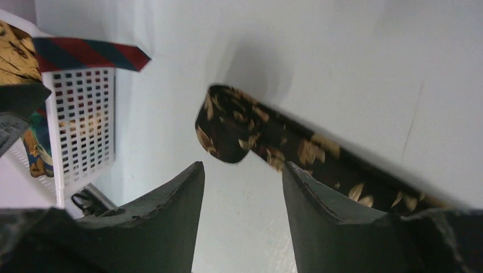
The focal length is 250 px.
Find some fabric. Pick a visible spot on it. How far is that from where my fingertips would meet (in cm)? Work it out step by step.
Where the fingertips would meet: at (242, 166), depth ≈ 14.9 cm
Fabric: at (64, 53), depth ≈ 26.3 cm
Forward = object depth − fingertip depth = 26.3 − 14.9 = 11.4 cm
Right of the fingertips ≈ -19.3 cm
Down from the fingertips ≈ -10.8 cm
Total distance = √(forward² + right² + down²) = √(11.4² + (-19.3)² + (-10.8)²) = 24.9 cm
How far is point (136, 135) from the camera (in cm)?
38.1
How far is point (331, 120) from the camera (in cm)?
21.5
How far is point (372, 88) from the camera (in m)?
0.192
